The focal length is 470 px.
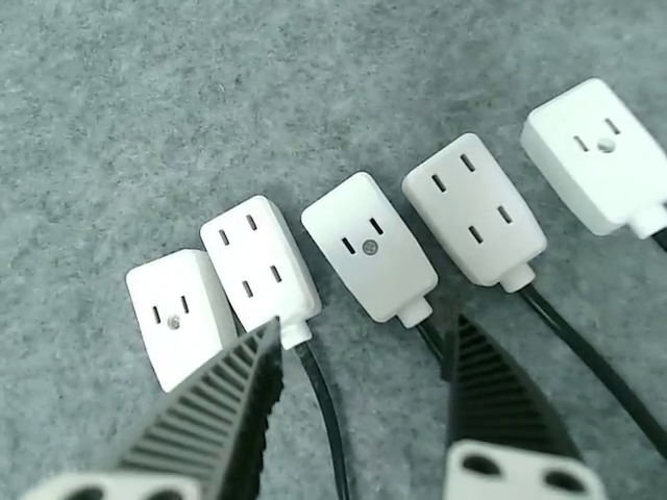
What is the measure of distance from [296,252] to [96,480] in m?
0.114

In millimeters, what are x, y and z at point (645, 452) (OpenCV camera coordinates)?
(107, 69, 159)

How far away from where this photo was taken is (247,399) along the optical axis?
0.095 meters

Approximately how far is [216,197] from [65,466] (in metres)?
0.124

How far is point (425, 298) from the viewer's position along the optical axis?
0.179 meters

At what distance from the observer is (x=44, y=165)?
8.41 inches

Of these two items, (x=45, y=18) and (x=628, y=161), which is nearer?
(x=628, y=161)

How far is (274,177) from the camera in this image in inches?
7.73

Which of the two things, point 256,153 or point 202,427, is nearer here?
point 202,427

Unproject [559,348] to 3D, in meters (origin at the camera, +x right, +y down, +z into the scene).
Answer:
(0.081, 0.035, 0.169)

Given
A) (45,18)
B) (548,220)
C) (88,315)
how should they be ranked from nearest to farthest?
(548,220), (88,315), (45,18)

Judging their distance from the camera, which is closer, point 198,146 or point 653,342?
point 653,342

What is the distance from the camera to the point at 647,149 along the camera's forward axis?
15.6 cm

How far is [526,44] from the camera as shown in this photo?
0.190 meters

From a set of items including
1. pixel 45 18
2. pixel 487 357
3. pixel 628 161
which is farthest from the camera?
pixel 45 18

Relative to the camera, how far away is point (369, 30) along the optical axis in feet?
0.660

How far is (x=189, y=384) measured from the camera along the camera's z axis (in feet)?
0.322

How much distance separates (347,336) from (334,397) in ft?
0.075

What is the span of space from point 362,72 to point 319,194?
2.18 inches

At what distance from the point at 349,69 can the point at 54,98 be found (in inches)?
5.43

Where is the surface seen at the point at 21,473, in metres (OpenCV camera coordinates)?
(-0.126, 0.091, 0.191)

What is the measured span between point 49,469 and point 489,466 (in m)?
0.187

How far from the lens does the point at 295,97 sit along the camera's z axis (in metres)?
0.201
